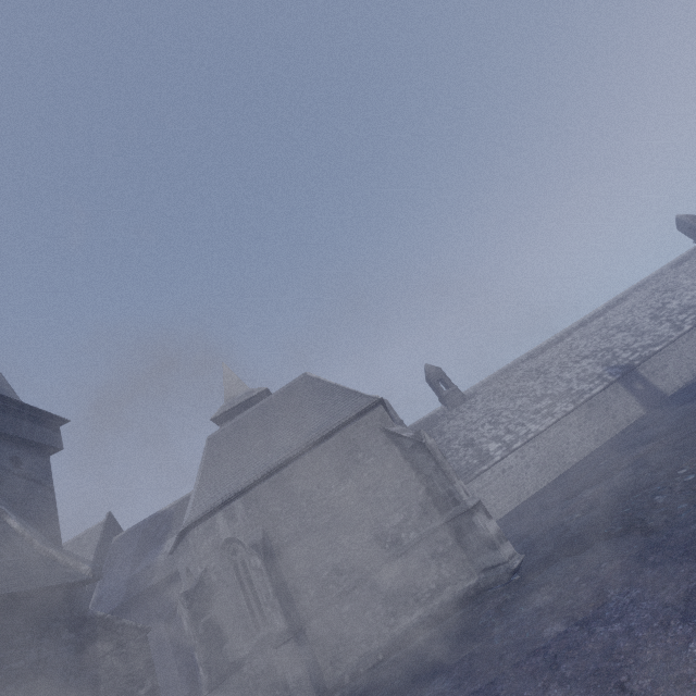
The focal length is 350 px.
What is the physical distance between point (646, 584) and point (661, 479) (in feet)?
21.0

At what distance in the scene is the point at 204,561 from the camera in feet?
47.0

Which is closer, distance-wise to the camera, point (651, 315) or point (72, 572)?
point (72, 572)

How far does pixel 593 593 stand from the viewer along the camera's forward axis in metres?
7.81

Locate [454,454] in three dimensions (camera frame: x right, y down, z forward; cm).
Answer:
(805, 805, 2641)

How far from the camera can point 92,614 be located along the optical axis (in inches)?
408

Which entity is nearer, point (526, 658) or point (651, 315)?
point (526, 658)

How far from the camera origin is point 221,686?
1186 centimetres

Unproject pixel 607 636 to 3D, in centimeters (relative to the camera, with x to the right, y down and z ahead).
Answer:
(465, 518, 624)

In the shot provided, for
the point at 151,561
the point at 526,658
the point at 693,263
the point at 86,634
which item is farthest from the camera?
the point at 693,263

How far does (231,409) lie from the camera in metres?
25.0

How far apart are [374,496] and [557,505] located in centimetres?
962

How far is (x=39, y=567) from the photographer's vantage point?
33.7ft

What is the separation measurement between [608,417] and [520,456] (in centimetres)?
721

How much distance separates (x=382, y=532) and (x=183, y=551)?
8992 millimetres

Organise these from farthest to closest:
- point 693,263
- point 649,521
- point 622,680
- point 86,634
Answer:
point 693,263 → point 86,634 → point 649,521 → point 622,680

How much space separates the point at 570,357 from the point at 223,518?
30.5 meters

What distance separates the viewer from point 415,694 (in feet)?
28.2

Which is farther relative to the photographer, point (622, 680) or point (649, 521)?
point (649, 521)

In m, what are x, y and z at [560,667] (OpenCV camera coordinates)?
(3.83, 5.75, 6.27)

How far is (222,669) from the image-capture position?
12.3 meters

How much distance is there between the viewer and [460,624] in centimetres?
1080

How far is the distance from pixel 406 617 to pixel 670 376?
2701cm
